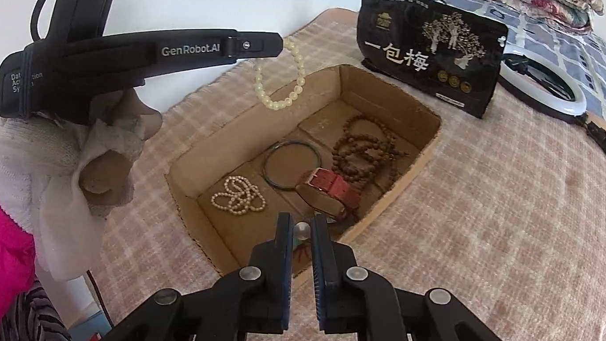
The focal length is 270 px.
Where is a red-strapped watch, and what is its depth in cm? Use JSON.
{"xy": [330, 191], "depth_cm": 22.6}
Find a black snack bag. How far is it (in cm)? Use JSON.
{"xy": [432, 54], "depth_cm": 34.5}
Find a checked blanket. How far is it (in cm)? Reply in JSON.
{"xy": [494, 218], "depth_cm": 23.4}
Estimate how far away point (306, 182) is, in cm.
24.0
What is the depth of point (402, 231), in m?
0.249
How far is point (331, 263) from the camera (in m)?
0.081
